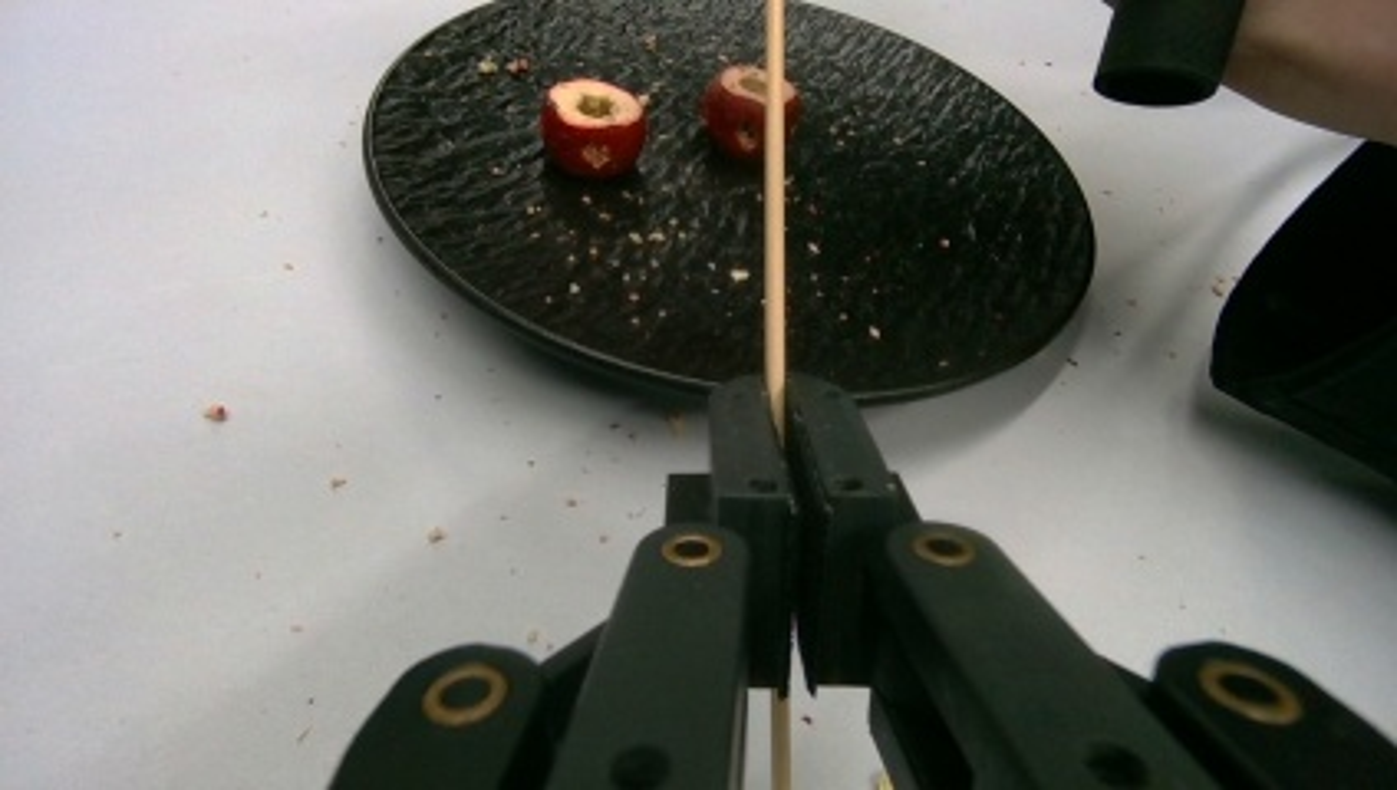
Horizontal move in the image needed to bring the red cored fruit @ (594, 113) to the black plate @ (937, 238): right.
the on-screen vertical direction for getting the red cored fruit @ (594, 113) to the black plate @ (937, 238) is down
